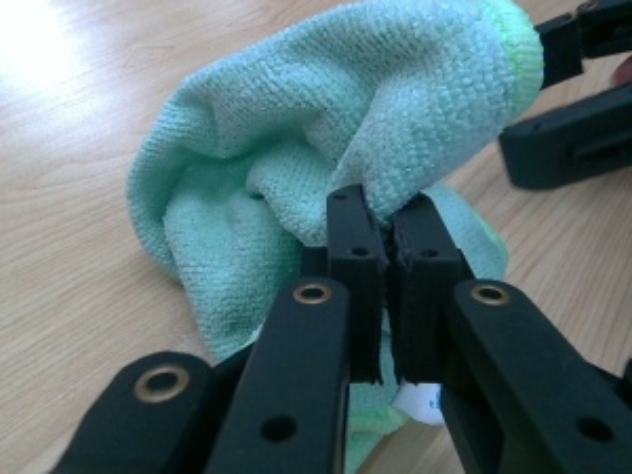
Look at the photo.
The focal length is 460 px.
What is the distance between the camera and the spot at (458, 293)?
~73mm
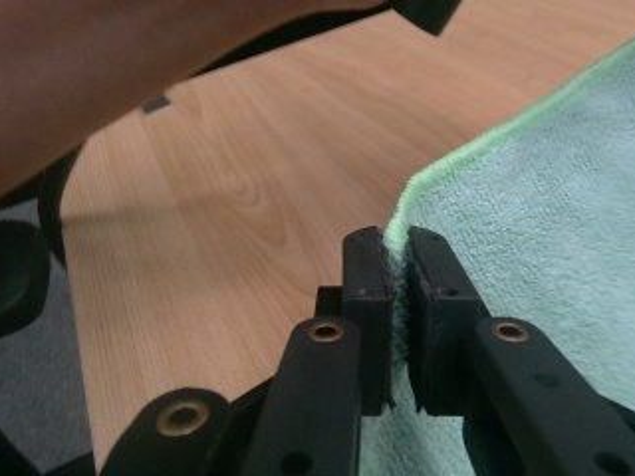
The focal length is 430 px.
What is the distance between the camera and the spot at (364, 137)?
~270mm
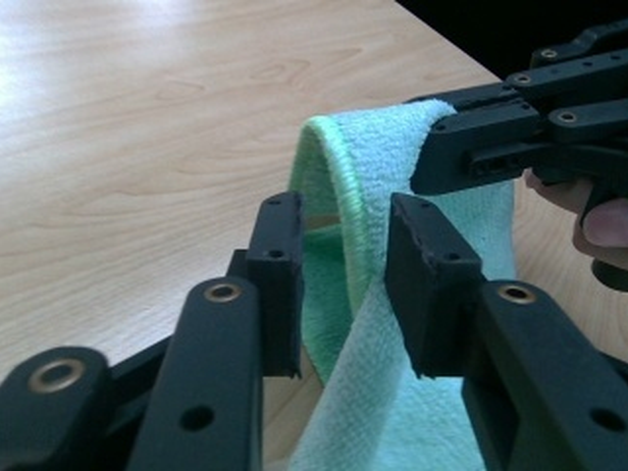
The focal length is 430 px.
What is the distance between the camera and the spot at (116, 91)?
~226mm
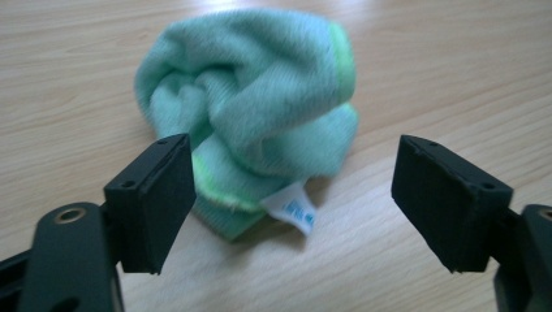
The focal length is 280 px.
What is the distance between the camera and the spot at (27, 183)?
~165mm
